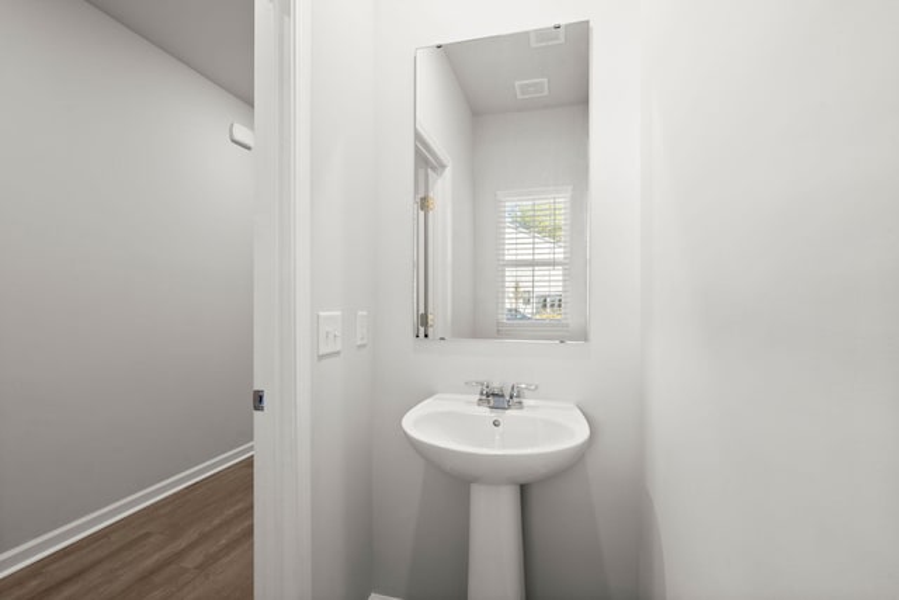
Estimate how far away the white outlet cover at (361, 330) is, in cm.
147.8
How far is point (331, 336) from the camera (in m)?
1.261
